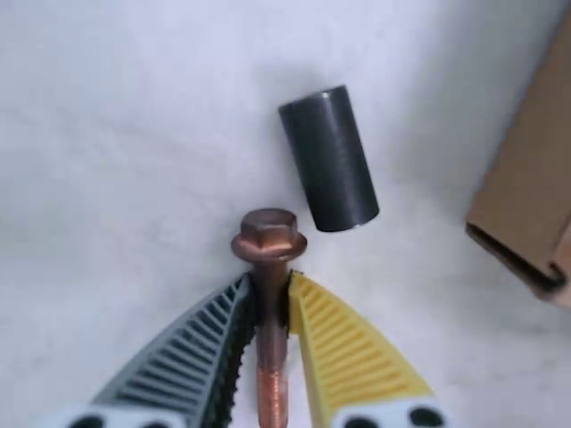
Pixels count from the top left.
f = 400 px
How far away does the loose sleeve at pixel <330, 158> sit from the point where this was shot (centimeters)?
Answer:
11.3 cm.
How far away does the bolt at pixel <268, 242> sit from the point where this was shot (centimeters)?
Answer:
11.3 cm.
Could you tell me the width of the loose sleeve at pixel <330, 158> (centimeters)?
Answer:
2.0 cm.
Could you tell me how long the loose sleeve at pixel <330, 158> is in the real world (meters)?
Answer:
0.039 m.
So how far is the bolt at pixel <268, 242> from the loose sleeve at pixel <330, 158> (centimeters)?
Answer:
2.9 cm.
